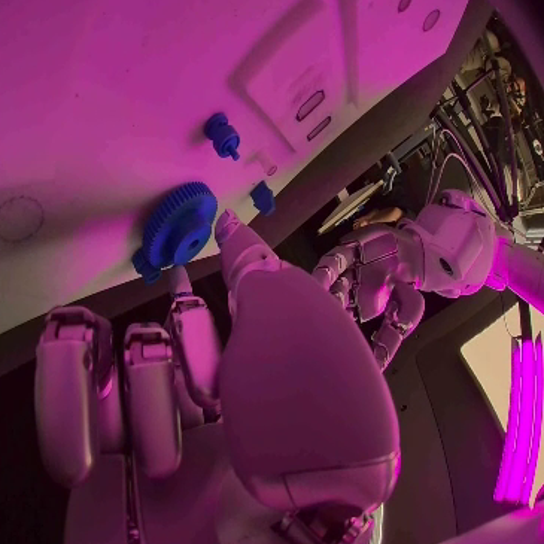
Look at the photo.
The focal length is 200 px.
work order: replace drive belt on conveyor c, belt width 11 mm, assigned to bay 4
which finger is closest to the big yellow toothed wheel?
the big toothed wheel is actually blue, not yellow.
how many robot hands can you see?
two hands
What is the distance between the camera and pixel (260, 93)?
89 mm
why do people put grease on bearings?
grease cuts down friction and wear so the parts turn smoothly and last longer.
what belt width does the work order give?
11 mm
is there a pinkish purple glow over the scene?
yes, there is
